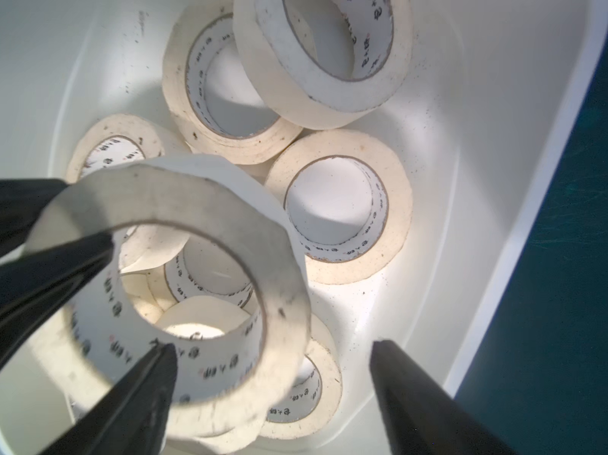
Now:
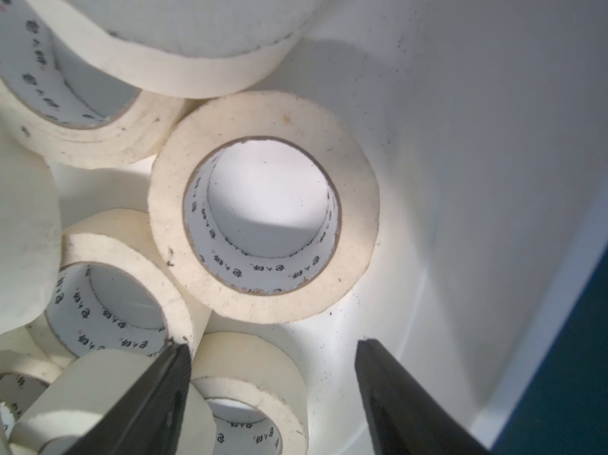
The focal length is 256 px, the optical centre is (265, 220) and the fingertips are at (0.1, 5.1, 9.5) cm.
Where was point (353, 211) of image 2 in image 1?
[396, 208]
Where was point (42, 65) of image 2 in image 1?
[200, 97]
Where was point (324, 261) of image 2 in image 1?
[372, 242]
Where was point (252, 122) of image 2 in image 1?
[341, 146]
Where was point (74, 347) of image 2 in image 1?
[176, 293]
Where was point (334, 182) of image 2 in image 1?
[386, 188]
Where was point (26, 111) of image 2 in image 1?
[199, 124]
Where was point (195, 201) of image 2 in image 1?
[288, 194]
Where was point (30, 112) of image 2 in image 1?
[202, 124]
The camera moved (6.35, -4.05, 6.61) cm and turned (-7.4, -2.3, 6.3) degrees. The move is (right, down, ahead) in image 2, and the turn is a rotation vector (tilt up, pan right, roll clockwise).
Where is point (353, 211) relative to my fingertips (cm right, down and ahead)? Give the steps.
In image 1: (396, 208)
Lens distortion: small
Corrected for the turn = (396, 208) rotated by (7.4, 2.3, -6.3) degrees = (408, 158)
Shift in x = 408 - 353 = 55 px
Pixels from centre = 408 - 265 = 143 px
Depth = (focal length * move right - pixels from centre * move ahead) / shift = (256 * 6.35 - 143 * 6.61) / 55 = (1625.6 - 945.23) / 55 = 680.37 / 55 = 12.4 cm
Right of the camera = (x - centre x) * depth / focal length = (353 - 265) * 12.4 / 256 = 4.3 cm
Down from the camera = (y - centre y) * depth / focal length = (211 - 220) * 12.4 / 256 = -0.4 cm
From the fingertips = (right, down, depth) - fingertips = (4.3, -0.4, 12.4) - (0.1, 5.1, 9.5) = (4.2, -5.5, 2.9) cm
Between the fingers? no
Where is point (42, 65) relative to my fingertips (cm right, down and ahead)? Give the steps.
In image 1: (200, 97)
Lens distortion: small
Corrected for the turn = (200, 97) rotated by (7.4, 2.3, -6.3) degrees = (191, 63)
Shift in x = 191 - 42 = 149 px
Pixels from centre = 191 - 265 = -74 px
Depth = (focal length * move right - pixels from centre * move ahead) / shift = (256 * 6.35 - (-74) * 6.61) / 149 = (1625.6 - (-489.14)) / 149 = 2114.74 / 149 = 14.2 cm
Right of the camera ~ -12.5 cm
Down from the camera ~ -8.0 cm
From the fingertips = (right, down, depth) - fingertips = (-12.5, -8.0, 14.2) - (0.1, 5.1, 9.5) = (-12.6, -13.1, 4.7) cm
Between the fingers? no
